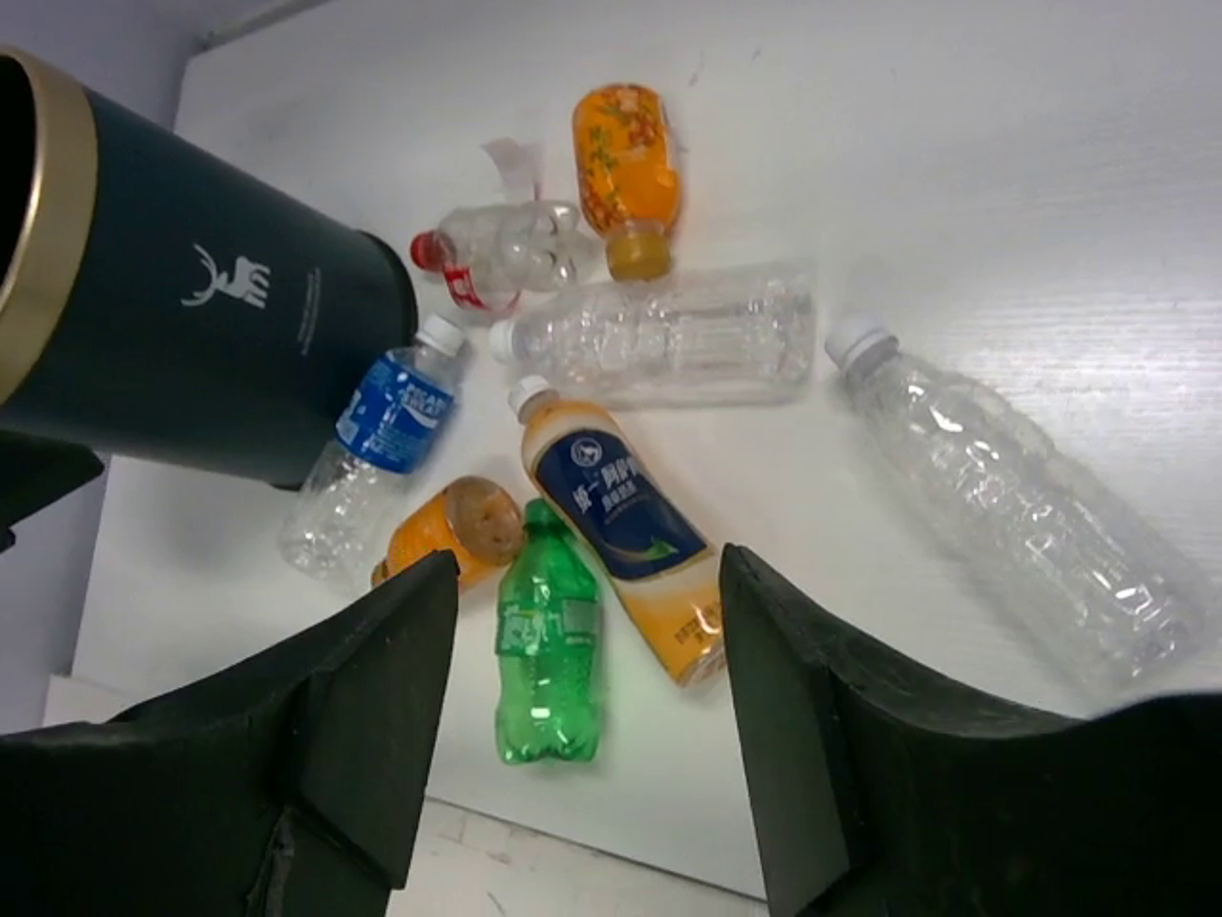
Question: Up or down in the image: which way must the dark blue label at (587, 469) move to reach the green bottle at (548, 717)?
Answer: down

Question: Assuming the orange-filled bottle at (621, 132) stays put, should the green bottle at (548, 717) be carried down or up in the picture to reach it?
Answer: up

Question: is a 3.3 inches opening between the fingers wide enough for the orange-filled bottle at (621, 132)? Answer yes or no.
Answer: Yes.

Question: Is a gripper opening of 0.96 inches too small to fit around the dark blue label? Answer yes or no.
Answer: Yes.

